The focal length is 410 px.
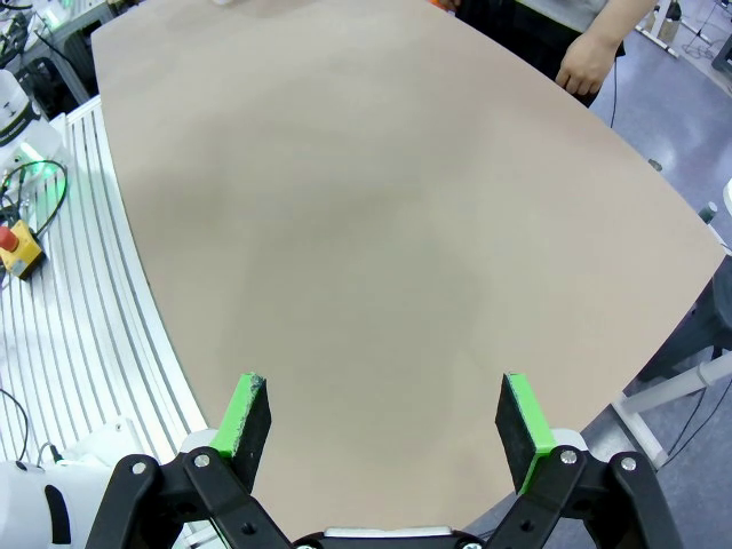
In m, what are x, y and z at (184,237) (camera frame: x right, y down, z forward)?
(-0.201, -0.051, 0.422)

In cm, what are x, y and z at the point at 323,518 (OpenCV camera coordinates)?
(-3.6, 19.1, 29.7)

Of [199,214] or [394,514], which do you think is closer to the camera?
[394,514]

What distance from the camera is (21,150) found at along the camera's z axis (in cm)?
62.8

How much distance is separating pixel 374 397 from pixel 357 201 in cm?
20.3

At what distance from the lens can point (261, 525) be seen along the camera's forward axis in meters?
0.070

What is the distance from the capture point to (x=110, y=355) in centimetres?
51.9

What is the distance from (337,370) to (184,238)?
0.738ft

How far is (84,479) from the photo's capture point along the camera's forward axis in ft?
1.137

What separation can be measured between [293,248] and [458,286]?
16.5cm

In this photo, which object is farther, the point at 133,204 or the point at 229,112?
the point at 229,112

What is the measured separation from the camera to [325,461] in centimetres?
31.8

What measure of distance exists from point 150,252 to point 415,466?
0.351 m

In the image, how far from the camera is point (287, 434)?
0.329 m

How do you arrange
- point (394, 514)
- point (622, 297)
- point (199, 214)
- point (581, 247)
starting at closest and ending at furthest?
point (394, 514) < point (622, 297) < point (581, 247) < point (199, 214)

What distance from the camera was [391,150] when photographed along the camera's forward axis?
1.510 ft

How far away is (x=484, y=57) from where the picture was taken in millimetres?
543

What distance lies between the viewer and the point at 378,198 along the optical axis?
1.410 feet

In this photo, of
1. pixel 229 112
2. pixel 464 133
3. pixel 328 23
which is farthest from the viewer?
pixel 328 23

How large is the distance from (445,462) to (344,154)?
0.341 m

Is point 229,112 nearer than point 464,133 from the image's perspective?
No

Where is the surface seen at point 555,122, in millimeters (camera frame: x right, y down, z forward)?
(246, -210, 476)

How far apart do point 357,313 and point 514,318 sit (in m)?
0.145
